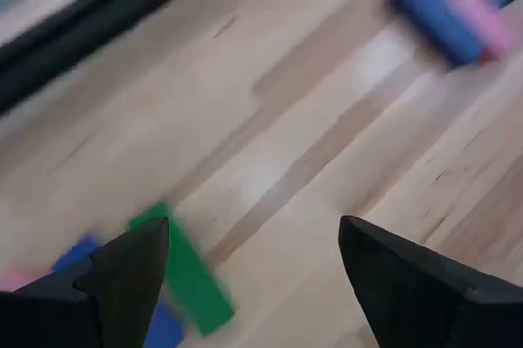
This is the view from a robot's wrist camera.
Query: Going left to right through the image, is the blue block @ (460, 44) the first of the green block @ (199, 295) and the blue block @ (460, 44) you would count?
Result: no
Query: If someone looks at this photo as it is, which side, right or left, should they search for the small pink block @ (483, 15)?
Result: right
Query: Scanning the image column by column from left to right, which do you reach first, the green block @ (199, 295) or the small pink block @ (483, 15)?
Result: the green block
